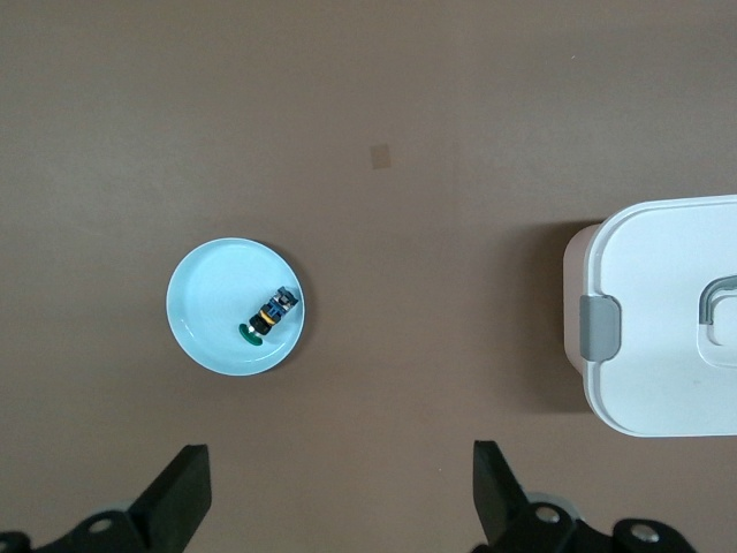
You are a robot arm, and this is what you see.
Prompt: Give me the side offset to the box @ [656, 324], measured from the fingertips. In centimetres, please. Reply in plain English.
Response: To line the gripper up with the box @ [656, 324], it needs to move 28.4 cm to the right.

